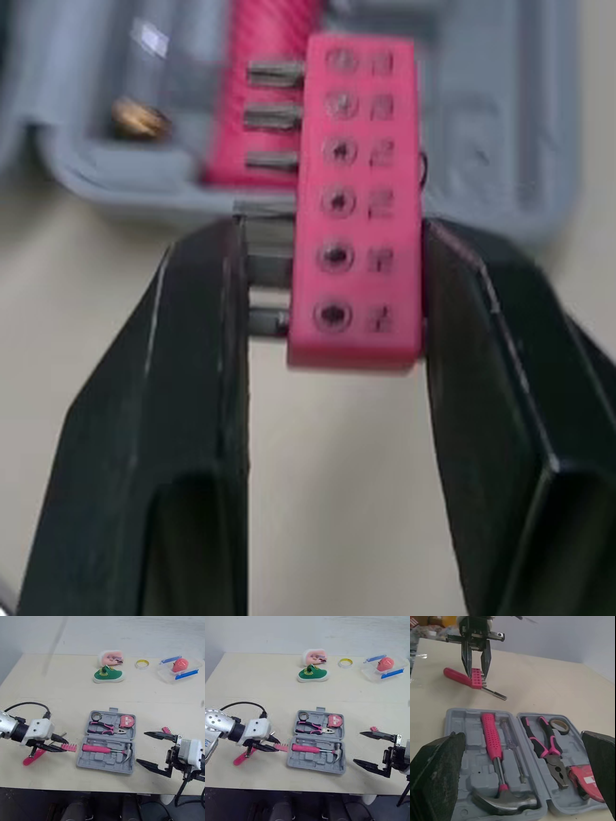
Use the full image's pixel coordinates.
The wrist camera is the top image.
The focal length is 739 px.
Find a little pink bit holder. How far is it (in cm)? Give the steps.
Position in the image: (350, 208)
Edge pixels: (296, 200), (420, 204)
Apparent size = sqrt((420 - 296)**2 + (204 - 200)**2) = 124 px
True size ~ 1.6 cm
Depth = focal length * true size / apparent size = 739 * 1.6 / 124 = 9.5 cm
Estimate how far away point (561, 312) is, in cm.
7.0
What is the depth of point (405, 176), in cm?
9.6
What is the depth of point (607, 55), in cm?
19.4
